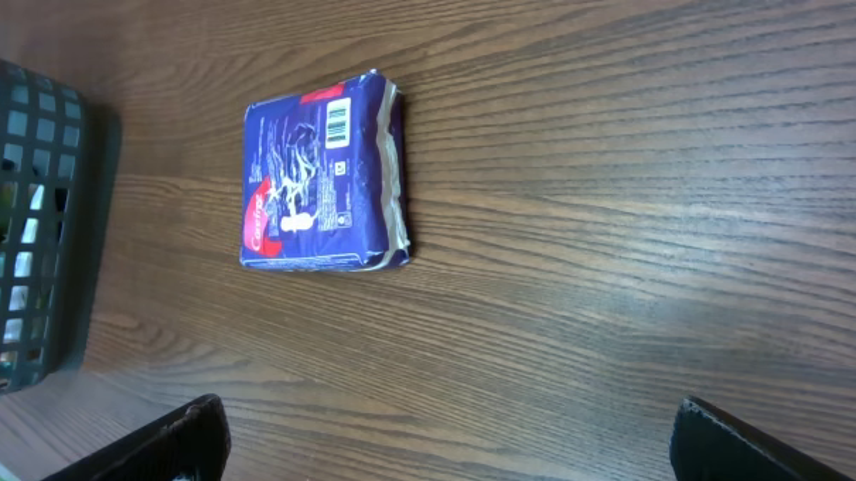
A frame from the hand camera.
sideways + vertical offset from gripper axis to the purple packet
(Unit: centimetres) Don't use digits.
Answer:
Left: eight centimetres, up: one centimetre.
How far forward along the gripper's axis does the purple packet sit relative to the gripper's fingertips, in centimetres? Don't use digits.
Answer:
Twenty-three centimetres.
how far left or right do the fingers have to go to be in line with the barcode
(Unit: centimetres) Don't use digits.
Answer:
Left: seven centimetres.
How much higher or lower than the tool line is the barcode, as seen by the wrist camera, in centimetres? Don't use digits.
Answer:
Up: three centimetres.
